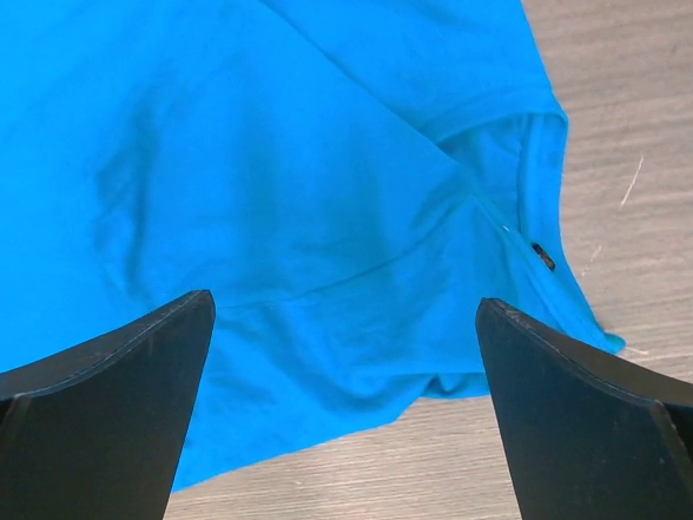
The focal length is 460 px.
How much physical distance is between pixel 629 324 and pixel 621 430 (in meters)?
0.218

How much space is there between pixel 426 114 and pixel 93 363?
0.207 metres

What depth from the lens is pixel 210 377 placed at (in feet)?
0.883

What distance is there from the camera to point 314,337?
0.860ft

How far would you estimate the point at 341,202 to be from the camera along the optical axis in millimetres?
255

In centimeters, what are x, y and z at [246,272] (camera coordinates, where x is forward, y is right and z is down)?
(26.2, -5.6, 0.7)

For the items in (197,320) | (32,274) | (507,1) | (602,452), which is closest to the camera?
(602,452)

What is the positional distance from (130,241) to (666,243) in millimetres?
301

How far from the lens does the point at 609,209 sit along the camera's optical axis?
251 millimetres

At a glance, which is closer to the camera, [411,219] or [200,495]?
[411,219]

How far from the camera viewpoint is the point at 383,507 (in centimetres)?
27.2

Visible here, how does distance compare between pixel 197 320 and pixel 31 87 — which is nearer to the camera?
pixel 197 320

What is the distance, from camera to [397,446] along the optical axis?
0.882 feet

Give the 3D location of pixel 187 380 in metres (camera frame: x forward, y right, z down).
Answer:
(0.131, -0.045, 0.034)

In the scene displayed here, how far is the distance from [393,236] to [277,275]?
0.068 m

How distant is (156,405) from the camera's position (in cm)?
11.0

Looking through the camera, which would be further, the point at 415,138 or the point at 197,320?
the point at 415,138

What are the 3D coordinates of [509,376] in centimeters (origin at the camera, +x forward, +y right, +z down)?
(12.1, 4.3, 3.1)

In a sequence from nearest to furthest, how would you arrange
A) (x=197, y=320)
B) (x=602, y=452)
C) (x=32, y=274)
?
(x=602, y=452), (x=197, y=320), (x=32, y=274)

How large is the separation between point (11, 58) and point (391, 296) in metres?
0.254

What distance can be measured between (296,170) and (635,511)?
21.7cm

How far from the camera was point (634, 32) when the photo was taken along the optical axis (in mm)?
243

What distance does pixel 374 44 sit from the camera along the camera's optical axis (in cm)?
24.7
